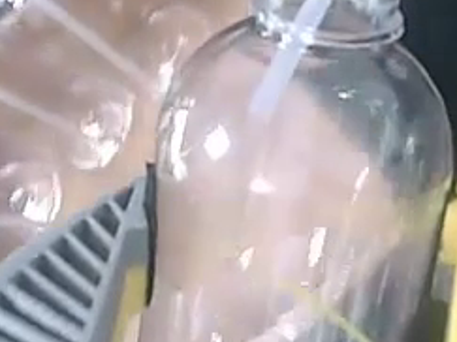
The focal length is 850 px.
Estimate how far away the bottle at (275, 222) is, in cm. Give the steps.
Real span ≈ 4.0 cm
Edge pixels: (156, 210), (435, 238)
Span in the image = sqrt((435 - 156)^2 + (238 - 210)^2) = 280 px
Depth = focal length * real span / span in the image = 850 * 4.0 / 280 = 12.1 cm
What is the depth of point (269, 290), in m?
0.12
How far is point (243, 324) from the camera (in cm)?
12.0
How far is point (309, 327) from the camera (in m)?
0.12
